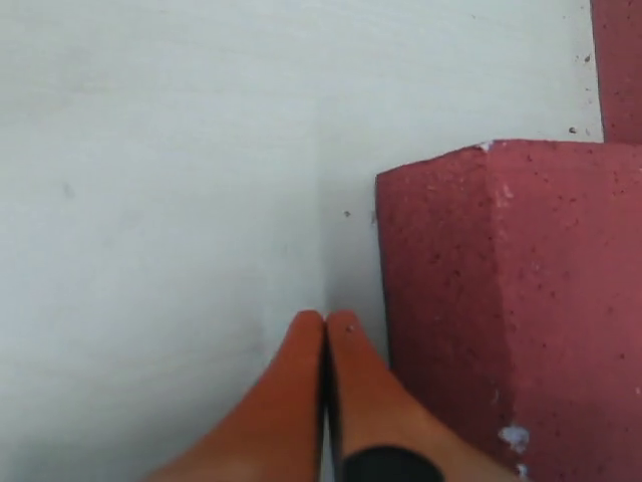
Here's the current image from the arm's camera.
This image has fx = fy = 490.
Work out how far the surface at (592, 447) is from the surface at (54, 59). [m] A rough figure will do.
0.17
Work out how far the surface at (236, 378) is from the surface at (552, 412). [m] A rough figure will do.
0.08
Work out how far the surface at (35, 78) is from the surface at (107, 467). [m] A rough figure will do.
0.10
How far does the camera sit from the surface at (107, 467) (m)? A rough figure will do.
0.12
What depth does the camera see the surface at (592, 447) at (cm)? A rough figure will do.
13
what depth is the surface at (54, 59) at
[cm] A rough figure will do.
13
